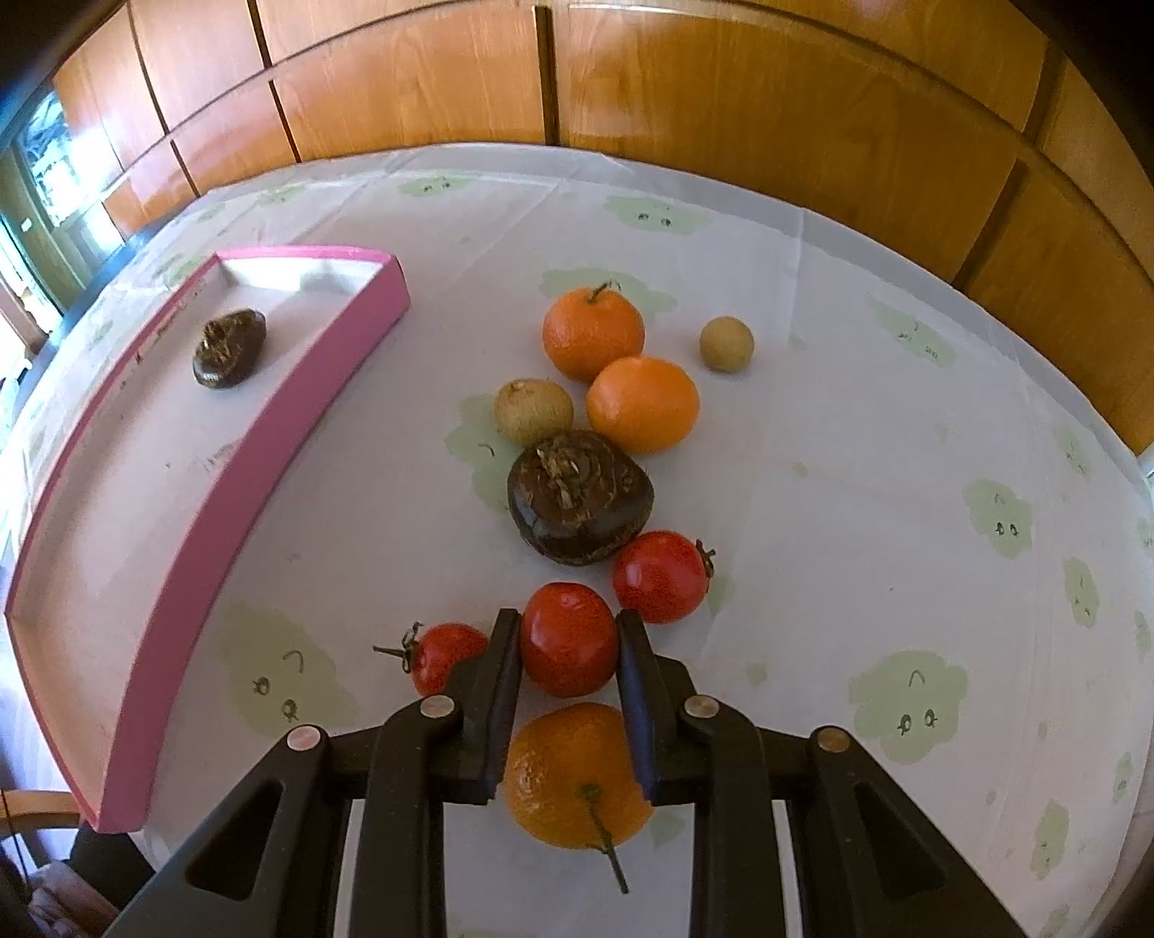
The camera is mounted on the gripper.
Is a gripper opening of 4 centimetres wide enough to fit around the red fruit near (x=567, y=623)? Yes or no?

Yes.

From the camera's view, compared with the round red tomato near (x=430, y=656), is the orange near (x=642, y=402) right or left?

Right.

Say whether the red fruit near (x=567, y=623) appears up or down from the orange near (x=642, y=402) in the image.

Down.

